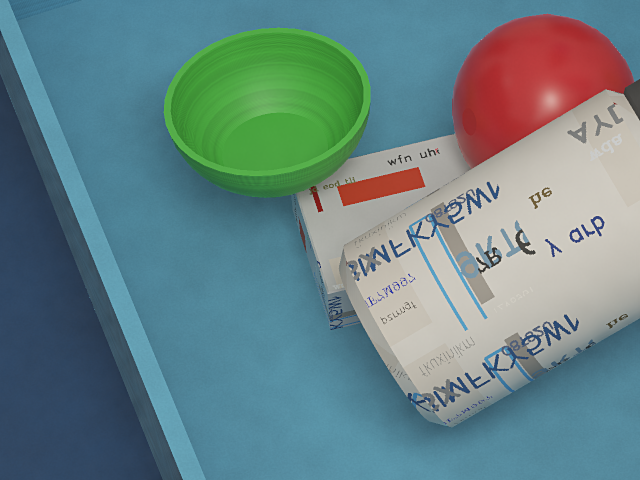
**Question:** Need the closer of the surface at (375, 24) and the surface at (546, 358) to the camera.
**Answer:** surface at (546, 358)

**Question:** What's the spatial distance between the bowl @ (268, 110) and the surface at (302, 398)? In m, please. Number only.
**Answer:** 0.136

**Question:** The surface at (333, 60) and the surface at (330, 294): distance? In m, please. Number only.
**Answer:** 0.109

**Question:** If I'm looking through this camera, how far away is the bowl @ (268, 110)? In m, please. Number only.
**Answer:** 1.132

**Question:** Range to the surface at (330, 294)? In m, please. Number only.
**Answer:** 1.076

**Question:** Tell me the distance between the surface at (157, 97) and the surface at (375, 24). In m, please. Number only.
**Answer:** 0.109

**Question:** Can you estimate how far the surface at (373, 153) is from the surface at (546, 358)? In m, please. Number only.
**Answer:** 0.151

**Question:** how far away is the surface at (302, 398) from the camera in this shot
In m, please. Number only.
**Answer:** 1.079

